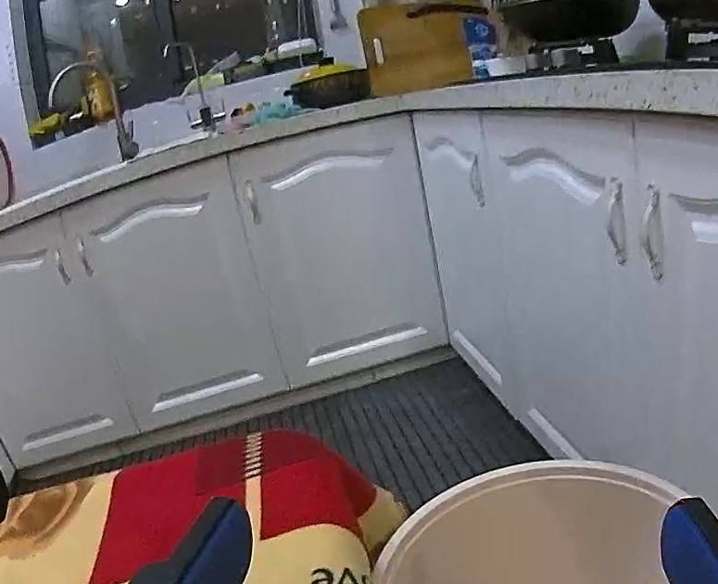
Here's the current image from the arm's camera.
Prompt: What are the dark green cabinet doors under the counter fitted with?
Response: The doors are white, not dark green; they have metallic handles.

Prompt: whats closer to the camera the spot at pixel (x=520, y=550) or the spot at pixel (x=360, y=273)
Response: spot at pixel (x=520, y=550)

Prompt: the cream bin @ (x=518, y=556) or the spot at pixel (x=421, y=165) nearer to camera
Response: cream bin @ (x=518, y=556)

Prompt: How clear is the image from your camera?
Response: It is lit well enough to make out the room, but it looks slightly soft and grainy.

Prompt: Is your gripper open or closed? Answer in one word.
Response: Open

